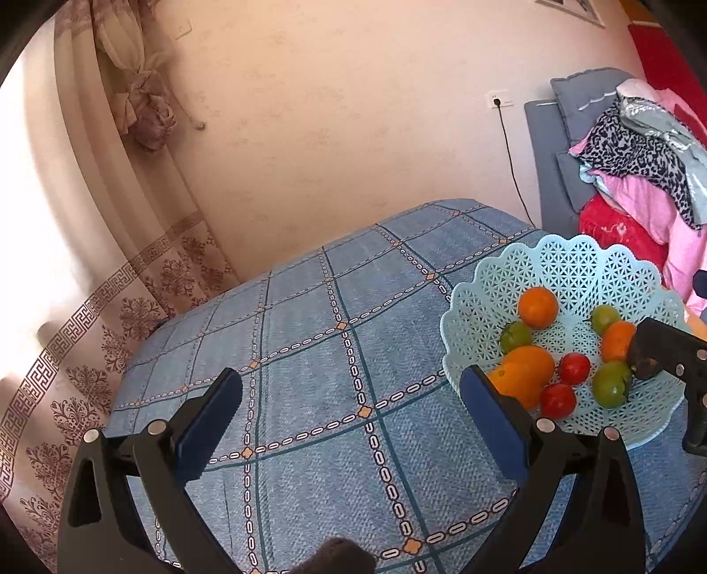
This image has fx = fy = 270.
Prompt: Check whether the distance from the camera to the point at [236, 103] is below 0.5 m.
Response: no

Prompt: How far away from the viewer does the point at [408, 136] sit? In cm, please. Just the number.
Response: 104

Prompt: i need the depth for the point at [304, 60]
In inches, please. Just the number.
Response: 32

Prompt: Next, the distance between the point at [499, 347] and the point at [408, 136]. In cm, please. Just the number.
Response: 112

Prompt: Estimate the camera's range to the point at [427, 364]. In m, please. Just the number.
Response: 0.24

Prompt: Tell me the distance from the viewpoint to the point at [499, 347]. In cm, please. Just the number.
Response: 20

